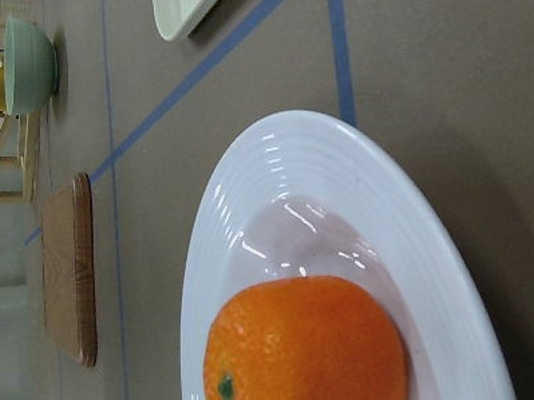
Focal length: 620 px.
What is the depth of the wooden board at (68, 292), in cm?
73.3
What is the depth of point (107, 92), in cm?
60.4
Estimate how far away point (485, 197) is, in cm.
18.3
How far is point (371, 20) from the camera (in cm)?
22.9
